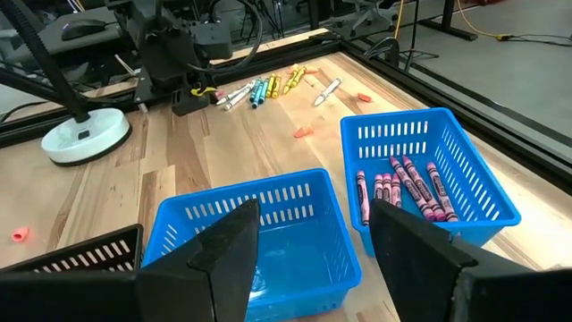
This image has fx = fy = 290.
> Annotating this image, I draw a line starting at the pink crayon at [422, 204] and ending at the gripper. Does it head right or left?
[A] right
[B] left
B
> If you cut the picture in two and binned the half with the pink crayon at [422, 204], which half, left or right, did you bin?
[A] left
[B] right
B
